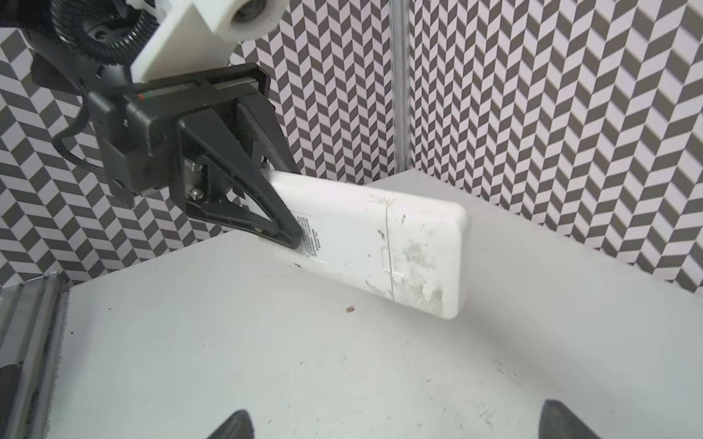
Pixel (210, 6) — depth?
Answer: 5.5 inches.
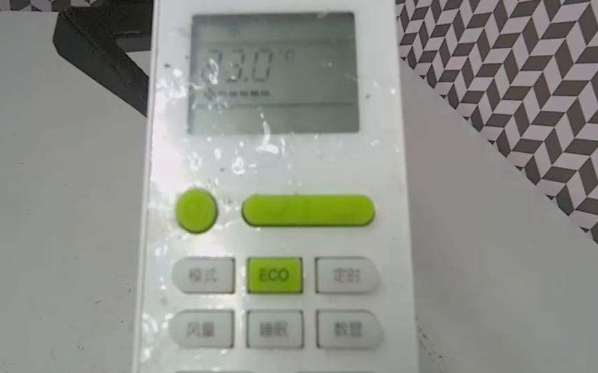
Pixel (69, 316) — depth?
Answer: 11.6 inches.
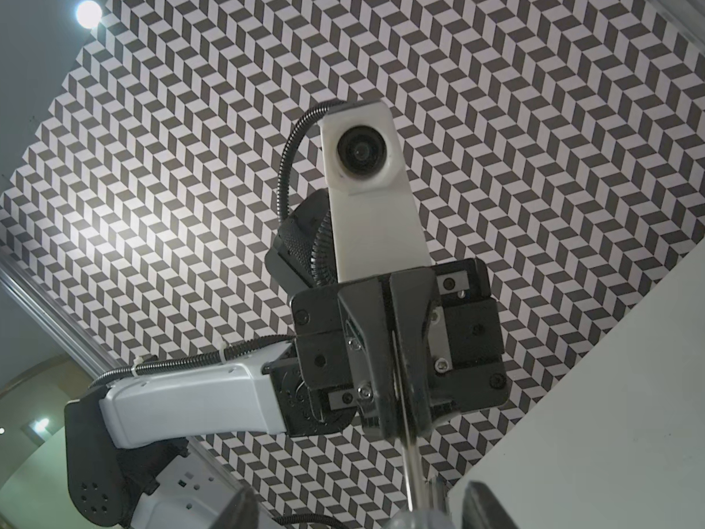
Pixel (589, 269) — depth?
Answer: 23.2 inches.
